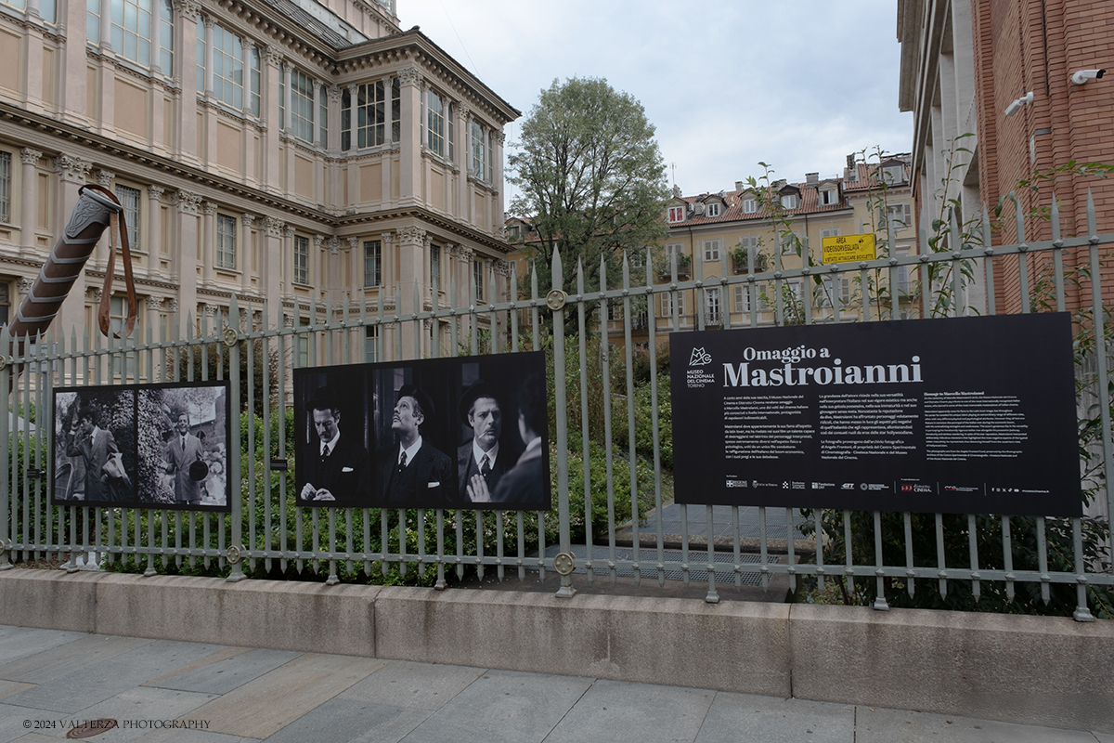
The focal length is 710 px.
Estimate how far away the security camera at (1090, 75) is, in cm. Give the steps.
Edges: (1071, 81), (1105, 70)
Physical span ≈ 37.5 cm
Span in the image = sqrt((1105 - 1071)^2 + (81 - 70)^2) = 36 px
Distance from the camera = focal length * physical span / span in the image = 710 * 37.5 / 36 = 739.6 cm
